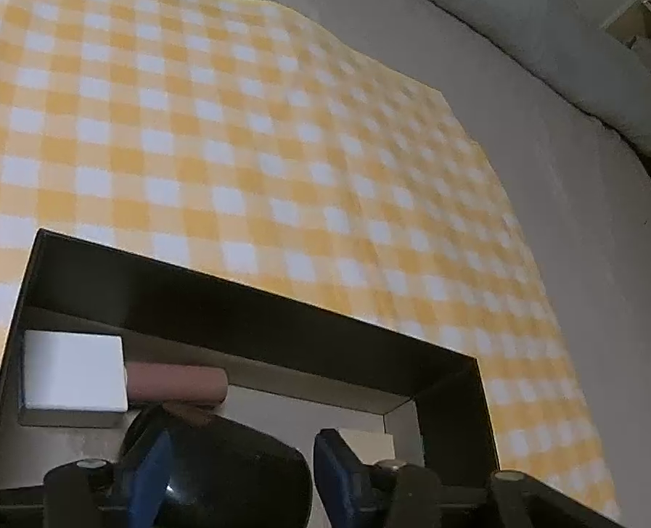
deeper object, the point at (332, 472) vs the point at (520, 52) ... The point at (520, 52).
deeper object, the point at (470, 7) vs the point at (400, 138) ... The point at (470, 7).
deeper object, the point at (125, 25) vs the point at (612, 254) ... The point at (612, 254).
